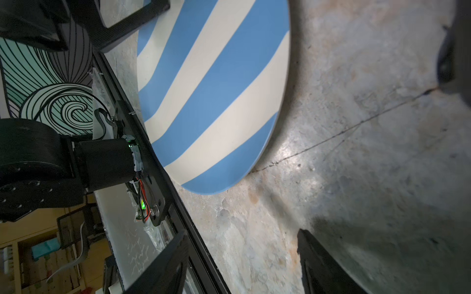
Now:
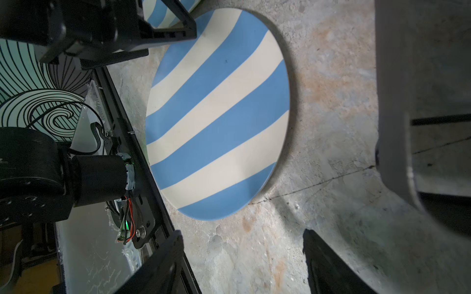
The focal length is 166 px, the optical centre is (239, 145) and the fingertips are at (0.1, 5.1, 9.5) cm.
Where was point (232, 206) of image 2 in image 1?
[234, 176]
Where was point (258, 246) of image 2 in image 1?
[268, 218]
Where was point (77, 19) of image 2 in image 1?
out of view
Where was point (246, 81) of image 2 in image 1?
[231, 14]
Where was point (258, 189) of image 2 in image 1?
[259, 152]
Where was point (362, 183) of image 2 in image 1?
[411, 120]
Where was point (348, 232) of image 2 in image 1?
[388, 195]
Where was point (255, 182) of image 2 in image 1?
[256, 145]
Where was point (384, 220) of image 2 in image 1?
[450, 172]
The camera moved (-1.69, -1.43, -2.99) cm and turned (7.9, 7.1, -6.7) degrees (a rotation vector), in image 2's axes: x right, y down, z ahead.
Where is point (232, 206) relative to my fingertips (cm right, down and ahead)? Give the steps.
Same point in image 1: (234, 176)
Lens distortion: small
Without the rotation = (234, 176) rotated by (-7.9, -7.1, 6.7) degrees = (208, 199)
Parallax in x = 208 - 232 = -24 px
Pixels from centre = 208 - 239 = -31 px
Depth = (focal length * move right - pixels from centre * move ahead) / parallax = (166 * (-1.69) - (-31) * (-2.99)) / (-24) = (-280.54 - 92.69) / (-24) = -373.23 / (-24) = 15.6 cm
Right of the camera: about -0.6 cm
Down from the camera: about 5.4 cm
Offset = (right, down, depth) - fingertips = (-0.6, 5.4, 15.6) - (0.1, 5.1, 9.5) = (-0.7, 0.3, 6.1) cm
Between the fingers? no
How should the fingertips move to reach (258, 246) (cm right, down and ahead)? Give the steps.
Same point in image 1: (268, 218)
Lens distortion: small
Without the rotation = (268, 218) rotated by (-7.9, -7.1, 6.7) degrees = (238, 248)
Parallax in x = 238 - 258 = -20 px
Pixels from centre = 238 - 239 = -1 px
Depth = (focal length * move right - pixels from centre * move ahead) / parallax = (166 * (-1.69) - (-1) * (-2.99)) / (-20) = (-280.54 - 2.99) / (-20) = -283.53 / (-20) = 14.2 cm
Right of the camera: about 1.6 cm
Down from the camera: about 8.1 cm
Offset = (right, down, depth) - fingertips = (1.6, 8.1, 14.2) - (0.1, 5.1, 9.5) = (1.5, 3.0, 4.7) cm
Between the fingers? no
